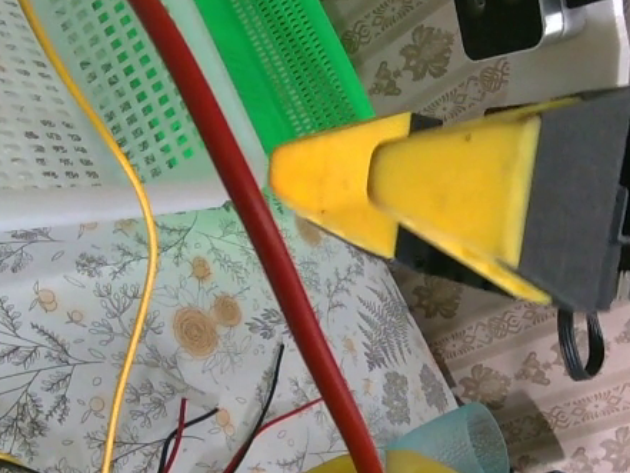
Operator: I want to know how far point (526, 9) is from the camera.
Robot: 0.19 m
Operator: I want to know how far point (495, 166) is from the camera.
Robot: 0.12 m
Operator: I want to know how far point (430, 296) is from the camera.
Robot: 0.75 m
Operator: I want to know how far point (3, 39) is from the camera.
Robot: 0.40 m
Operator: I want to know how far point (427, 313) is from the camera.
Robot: 0.75 m
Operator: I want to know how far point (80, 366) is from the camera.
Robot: 0.33 m
